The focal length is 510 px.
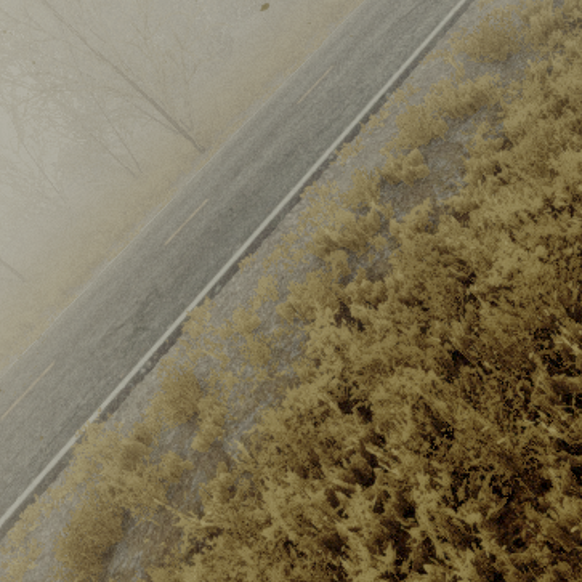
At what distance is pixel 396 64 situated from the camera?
10.1m

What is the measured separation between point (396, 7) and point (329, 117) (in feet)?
16.1

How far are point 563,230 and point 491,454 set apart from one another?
2105mm

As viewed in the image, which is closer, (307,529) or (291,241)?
(307,529)

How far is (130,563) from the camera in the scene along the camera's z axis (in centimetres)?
605

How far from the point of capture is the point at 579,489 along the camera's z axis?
3563 mm

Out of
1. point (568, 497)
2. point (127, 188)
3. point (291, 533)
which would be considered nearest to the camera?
point (568, 497)

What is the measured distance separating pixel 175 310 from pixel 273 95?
9.59m

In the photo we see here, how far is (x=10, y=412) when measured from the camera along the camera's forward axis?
11438 mm

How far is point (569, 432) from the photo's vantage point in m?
3.81

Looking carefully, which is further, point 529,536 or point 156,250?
point 156,250

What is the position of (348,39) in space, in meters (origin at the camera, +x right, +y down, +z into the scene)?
(1.68, -7.33, 13.90)

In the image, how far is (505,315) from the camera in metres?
4.03

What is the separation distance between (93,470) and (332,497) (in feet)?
12.4

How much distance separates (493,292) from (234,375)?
138 inches

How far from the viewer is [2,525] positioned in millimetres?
8438

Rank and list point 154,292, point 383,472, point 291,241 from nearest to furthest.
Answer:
point 383,472 < point 291,241 < point 154,292

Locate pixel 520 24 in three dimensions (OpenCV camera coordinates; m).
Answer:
(3.85, -4.46, 7.96)

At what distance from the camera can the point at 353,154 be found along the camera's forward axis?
350 inches

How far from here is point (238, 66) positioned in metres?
26.5

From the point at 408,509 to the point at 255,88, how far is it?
16.4 m

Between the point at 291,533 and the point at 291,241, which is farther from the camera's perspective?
the point at 291,241

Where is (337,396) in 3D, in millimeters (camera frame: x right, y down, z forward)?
(492, 1062, 5680)
